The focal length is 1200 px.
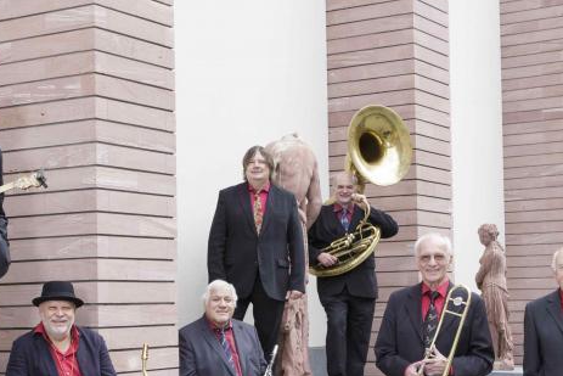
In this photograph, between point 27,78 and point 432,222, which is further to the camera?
point 432,222

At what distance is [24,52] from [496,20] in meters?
9.06

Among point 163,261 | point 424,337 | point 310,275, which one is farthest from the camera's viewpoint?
point 310,275

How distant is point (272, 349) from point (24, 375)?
8.75 feet

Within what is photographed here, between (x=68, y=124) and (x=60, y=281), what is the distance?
1092 millimetres

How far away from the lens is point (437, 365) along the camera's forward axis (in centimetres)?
611

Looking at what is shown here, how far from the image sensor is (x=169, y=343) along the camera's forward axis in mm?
7505

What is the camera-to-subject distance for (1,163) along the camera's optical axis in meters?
6.71

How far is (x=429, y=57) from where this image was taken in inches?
467

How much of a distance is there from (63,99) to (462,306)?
264 centimetres

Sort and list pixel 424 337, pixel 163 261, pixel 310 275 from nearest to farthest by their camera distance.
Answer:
pixel 424 337 < pixel 163 261 < pixel 310 275

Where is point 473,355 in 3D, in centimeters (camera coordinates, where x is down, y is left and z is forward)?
(87, -100, 626)

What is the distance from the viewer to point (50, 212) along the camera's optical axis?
23.2 feet

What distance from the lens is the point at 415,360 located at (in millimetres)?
6333

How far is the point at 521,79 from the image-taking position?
15.1 metres

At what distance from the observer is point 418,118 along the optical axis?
11519mm

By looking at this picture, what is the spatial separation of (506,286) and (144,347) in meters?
7.22

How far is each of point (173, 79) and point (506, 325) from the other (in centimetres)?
651

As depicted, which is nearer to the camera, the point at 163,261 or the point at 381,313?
the point at 163,261

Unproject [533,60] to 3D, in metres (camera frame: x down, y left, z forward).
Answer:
(-1.55, -3.07, 15.04)

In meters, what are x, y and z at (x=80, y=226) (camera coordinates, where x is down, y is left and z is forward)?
(0.23, 1.17, 6.94)

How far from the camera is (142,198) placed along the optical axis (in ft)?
24.0
